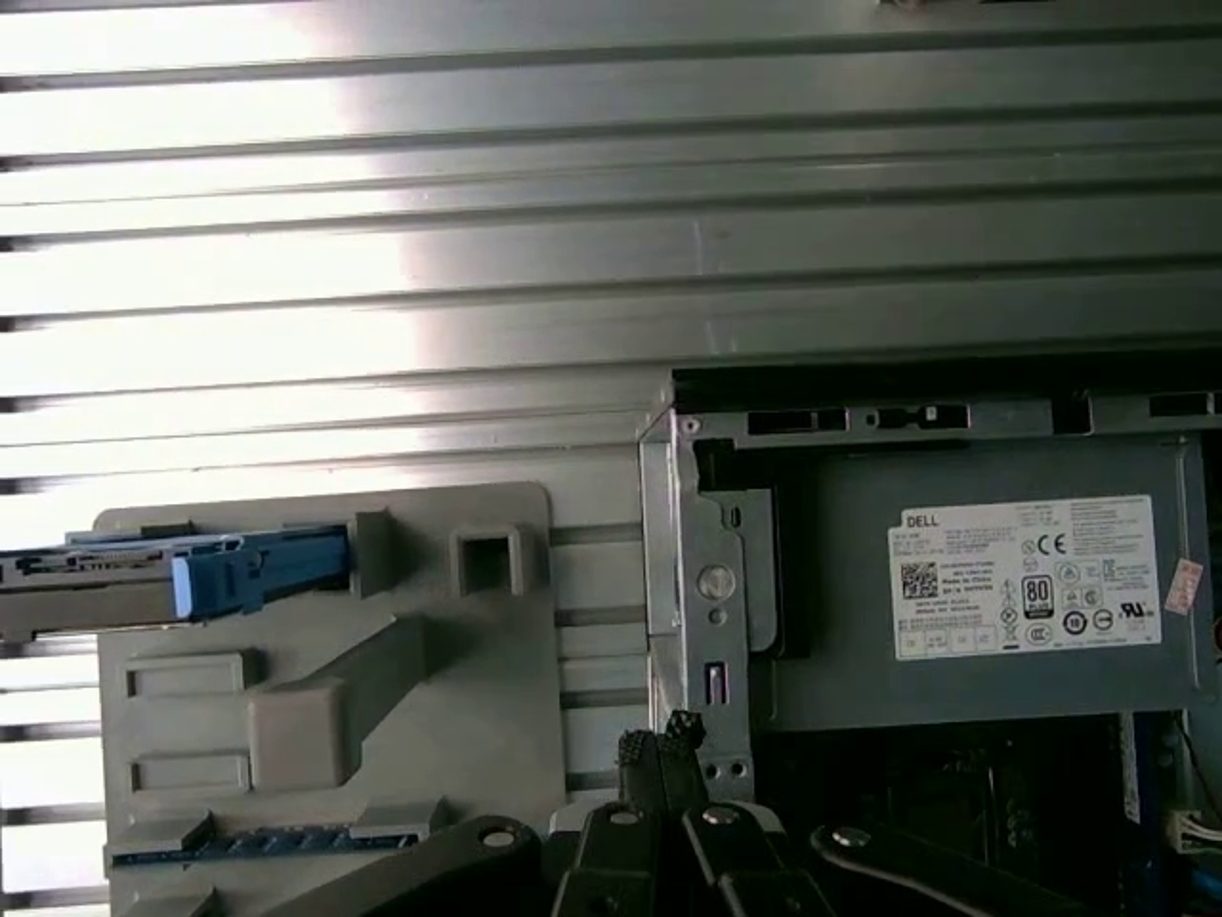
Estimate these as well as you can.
Which way should a virtual pan shift the view, right or left, so that the disk located at column 191, row 577 drifts toward the centre?
Answer:
left
With the photo rotated by two full turns, is the disk located at column 191, row 577 to the right or left of the power supply located at column 955, row 595?
Answer:
left
